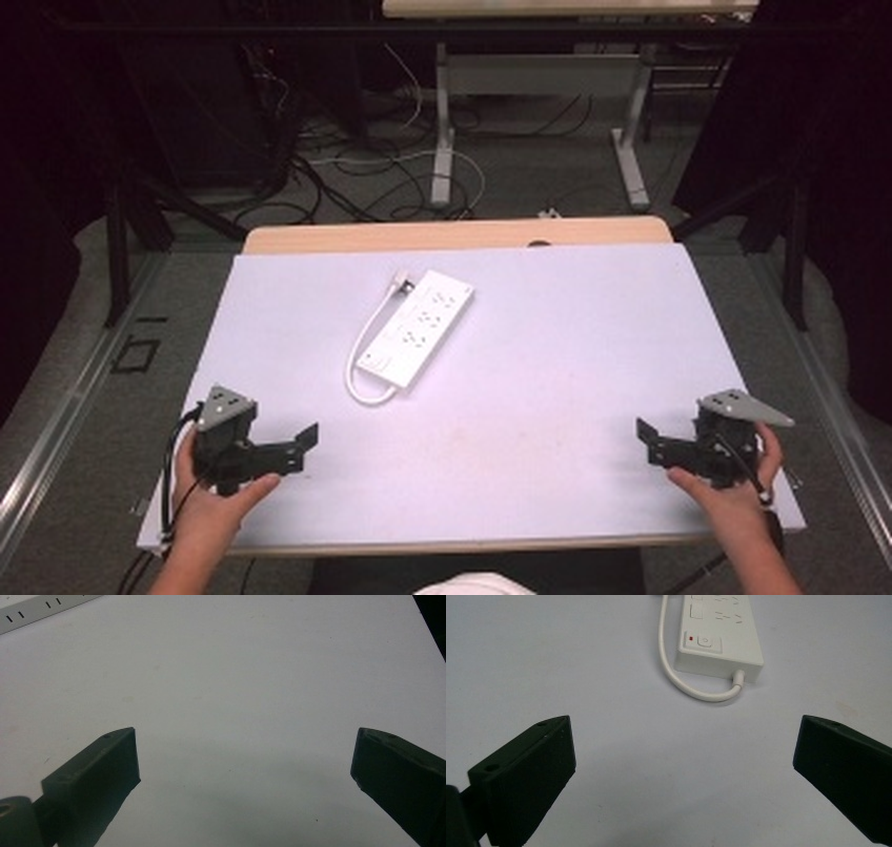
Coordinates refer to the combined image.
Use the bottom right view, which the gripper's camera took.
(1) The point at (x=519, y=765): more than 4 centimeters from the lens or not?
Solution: yes
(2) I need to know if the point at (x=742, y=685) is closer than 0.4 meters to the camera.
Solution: yes
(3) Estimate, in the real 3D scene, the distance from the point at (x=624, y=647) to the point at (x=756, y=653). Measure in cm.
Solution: approx. 13.8 centimeters
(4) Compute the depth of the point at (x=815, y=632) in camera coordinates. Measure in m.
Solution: approx. 0.319 meters
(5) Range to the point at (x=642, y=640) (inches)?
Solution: approx. 10.1 inches
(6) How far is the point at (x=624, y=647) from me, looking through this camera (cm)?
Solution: approx. 24.5 centimeters
